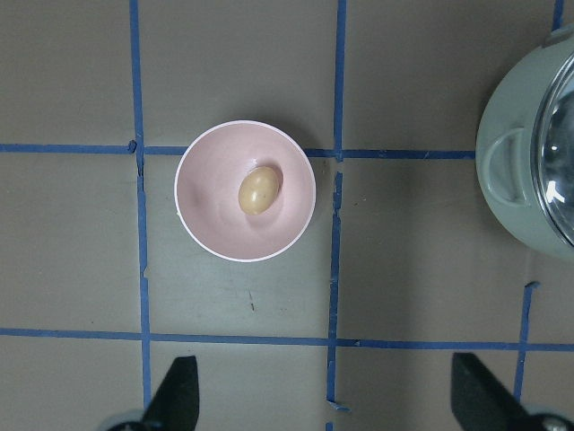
Operator: What's the along-axis gap between the gripper tips and the bowl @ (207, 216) (mm)? Number only.
Robot: 324
Operator: Along the gripper's own up/down axis, how far is the bowl from the gripper's pointing line (mm)?
Robot: up: 23
Operator: From the gripper's perspective, how far above or below its aim is the egg (mm)?
Robot: up: 54
Operator: Left or right: where is the bowl relative to the jaws?
Robot: left
Operator: If the end effector travels 170 mm straight along where it's pointed, does it stop short of the egg?
Robot: Yes.
Operator: Compute the lateral displacement of the egg from the center of the fingertips. [mm]
Robot: left: 48
